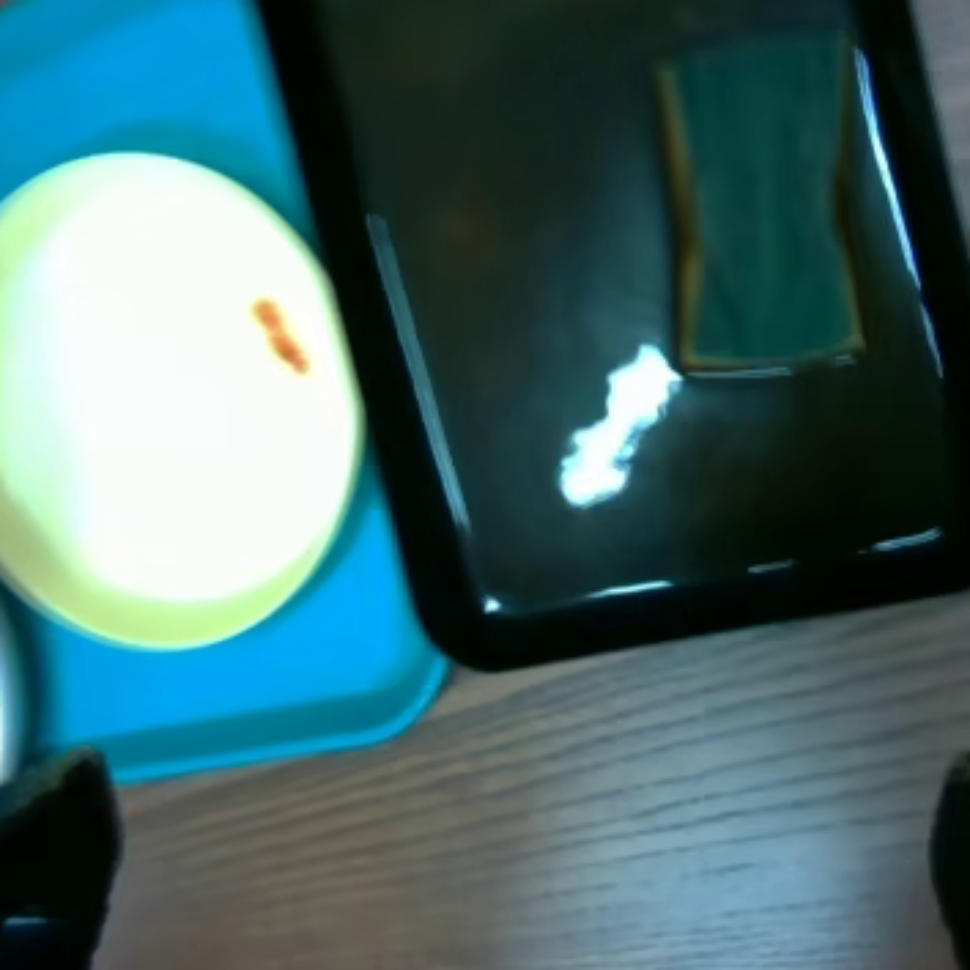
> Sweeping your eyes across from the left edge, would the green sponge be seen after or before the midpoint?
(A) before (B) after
B
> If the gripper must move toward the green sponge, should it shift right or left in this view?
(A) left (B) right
B
